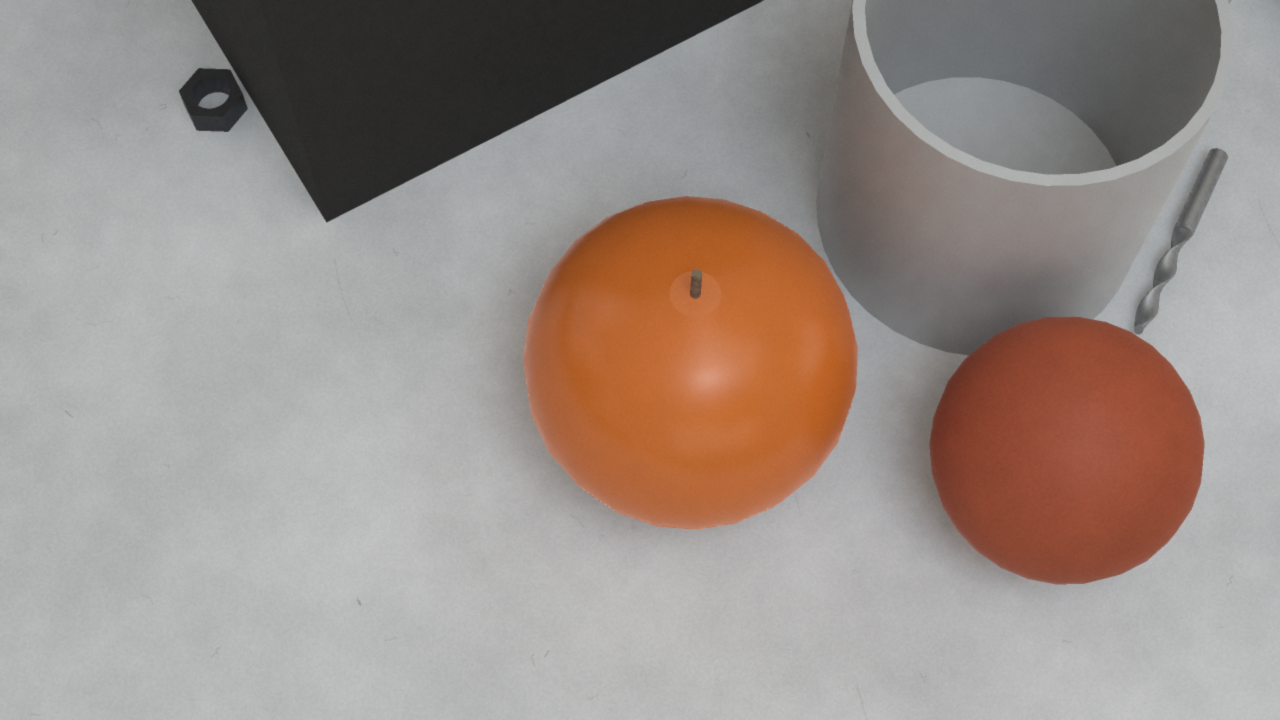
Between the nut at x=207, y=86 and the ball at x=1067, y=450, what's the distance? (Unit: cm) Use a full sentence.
From the nut at x=207, y=86 to the ball at x=1067, y=450 it is 26.9 cm.
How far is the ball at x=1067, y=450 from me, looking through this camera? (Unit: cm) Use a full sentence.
The ball at x=1067, y=450 sits 43.8 cm from the camera.
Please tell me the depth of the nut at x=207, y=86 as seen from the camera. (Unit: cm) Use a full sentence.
Looking through the camera, the nut at x=207, y=86 is about 54.7 cm away.
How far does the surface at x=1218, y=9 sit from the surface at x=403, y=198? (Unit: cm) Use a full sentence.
The direct distance between the surface at x=403, y=198 and the surface at x=1218, y=9 works out to 22.6 cm.
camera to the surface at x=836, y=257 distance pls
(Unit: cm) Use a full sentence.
From where the picture was taken, the surface at x=836, y=257 is about 52.1 cm away.
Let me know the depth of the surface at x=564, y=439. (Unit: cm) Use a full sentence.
From where the picture was taken, the surface at x=564, y=439 is about 45.3 cm away.
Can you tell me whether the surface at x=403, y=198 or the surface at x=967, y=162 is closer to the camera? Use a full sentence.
Out of the surface at x=403, y=198 and the surface at x=967, y=162, closest to the camera is the surface at x=967, y=162.
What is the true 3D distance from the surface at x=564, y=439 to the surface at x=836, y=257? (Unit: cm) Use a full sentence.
As the crow flies, the surface at x=564, y=439 to the surface at x=836, y=257 is 11.0 cm.
